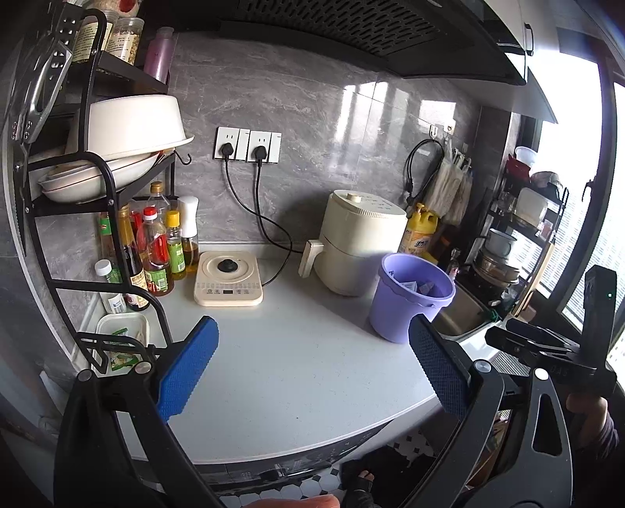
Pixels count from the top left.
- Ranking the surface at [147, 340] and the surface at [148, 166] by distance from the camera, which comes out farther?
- The surface at [147, 340].
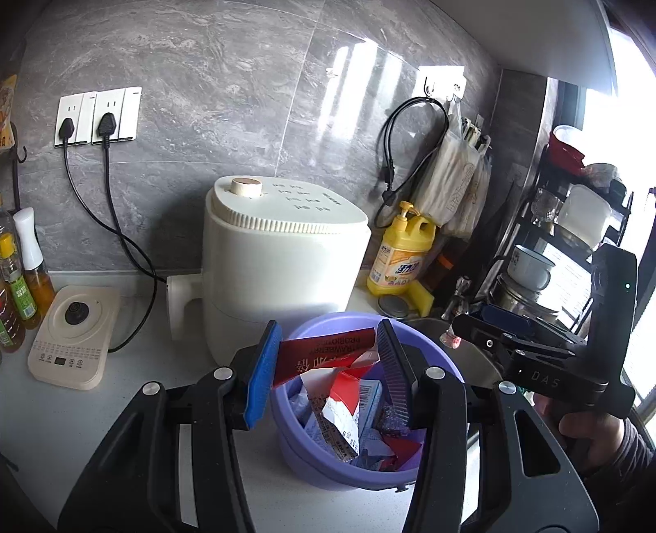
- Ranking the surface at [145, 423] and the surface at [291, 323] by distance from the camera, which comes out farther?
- The surface at [291, 323].
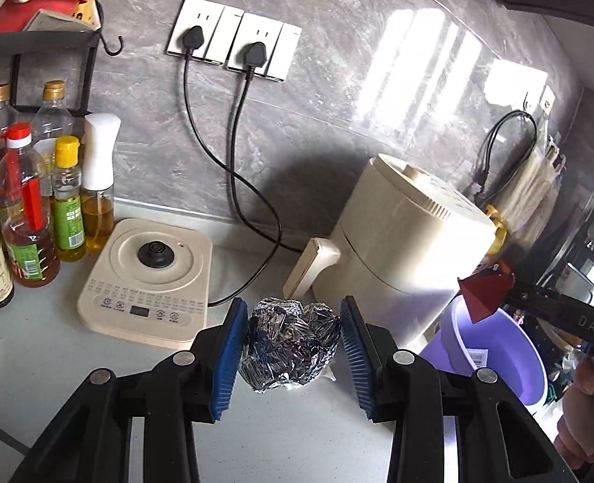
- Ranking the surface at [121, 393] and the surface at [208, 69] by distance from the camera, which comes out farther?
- The surface at [208, 69].
